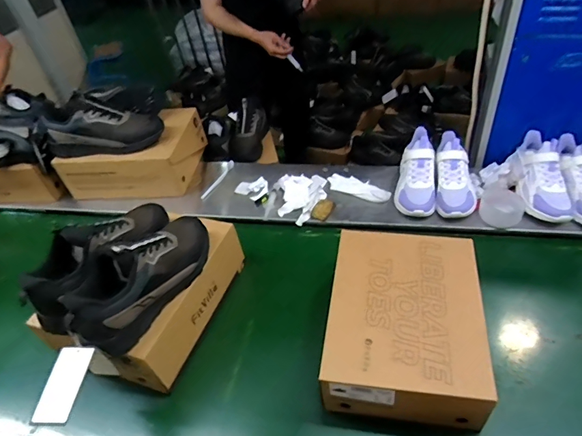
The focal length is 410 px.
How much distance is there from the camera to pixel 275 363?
29.45 inches

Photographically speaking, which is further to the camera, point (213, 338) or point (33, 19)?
point (33, 19)

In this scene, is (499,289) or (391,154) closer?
(499,289)

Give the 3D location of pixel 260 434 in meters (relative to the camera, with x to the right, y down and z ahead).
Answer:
(-0.050, 0.365, 0.695)

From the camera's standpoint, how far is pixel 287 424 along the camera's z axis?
695 millimetres

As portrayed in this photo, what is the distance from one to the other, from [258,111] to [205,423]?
3.252 ft

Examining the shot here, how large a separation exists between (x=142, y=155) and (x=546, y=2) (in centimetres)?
97.4

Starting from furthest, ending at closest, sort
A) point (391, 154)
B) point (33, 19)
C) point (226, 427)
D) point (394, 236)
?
point (33, 19) → point (391, 154) → point (394, 236) → point (226, 427)

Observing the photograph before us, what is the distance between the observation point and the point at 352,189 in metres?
1.060

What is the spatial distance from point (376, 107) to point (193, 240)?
182.6 centimetres

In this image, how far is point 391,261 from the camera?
0.762 m

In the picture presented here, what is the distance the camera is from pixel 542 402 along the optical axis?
695 millimetres

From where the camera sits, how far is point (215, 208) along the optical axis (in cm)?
113.2

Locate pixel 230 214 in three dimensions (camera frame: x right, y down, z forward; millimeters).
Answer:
(-159, -10, 1100)

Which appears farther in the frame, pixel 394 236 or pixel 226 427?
pixel 394 236

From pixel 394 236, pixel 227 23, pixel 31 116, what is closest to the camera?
pixel 394 236

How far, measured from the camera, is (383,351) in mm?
643

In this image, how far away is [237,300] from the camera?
896 mm

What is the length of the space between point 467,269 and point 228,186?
0.673m

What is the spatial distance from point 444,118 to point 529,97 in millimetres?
1228

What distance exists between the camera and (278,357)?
0.750 meters

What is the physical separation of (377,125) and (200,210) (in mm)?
1365

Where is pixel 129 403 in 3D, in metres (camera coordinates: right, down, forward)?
(-0.286, 0.329, 0.743)
